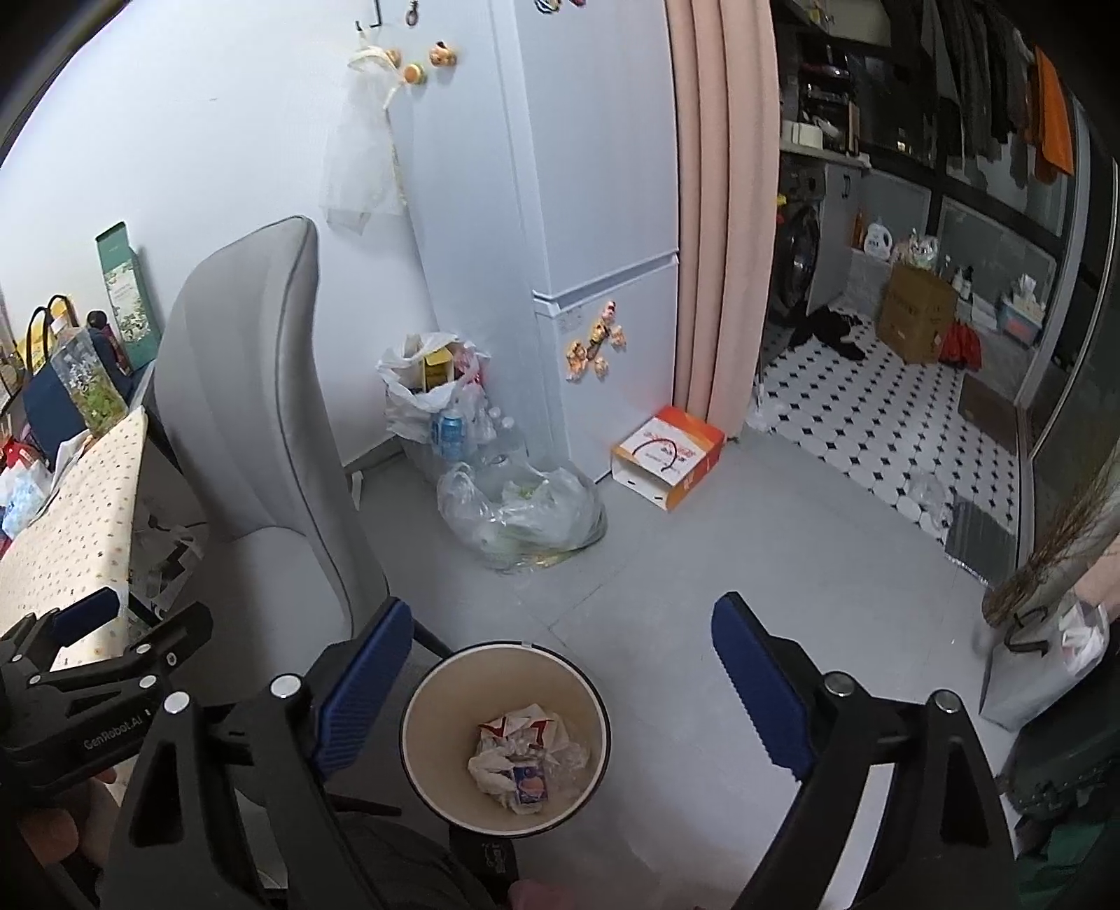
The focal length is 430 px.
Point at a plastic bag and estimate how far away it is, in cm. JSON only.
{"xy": [515, 513], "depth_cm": 93.6}
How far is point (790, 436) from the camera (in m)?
1.29
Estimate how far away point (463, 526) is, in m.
0.96
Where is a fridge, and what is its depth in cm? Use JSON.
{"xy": [538, 150], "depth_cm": 56.1}
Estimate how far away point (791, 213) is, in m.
1.11
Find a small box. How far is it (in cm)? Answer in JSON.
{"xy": [663, 459], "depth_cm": 111.7}
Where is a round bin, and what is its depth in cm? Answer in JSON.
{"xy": [480, 684], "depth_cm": 54.1}
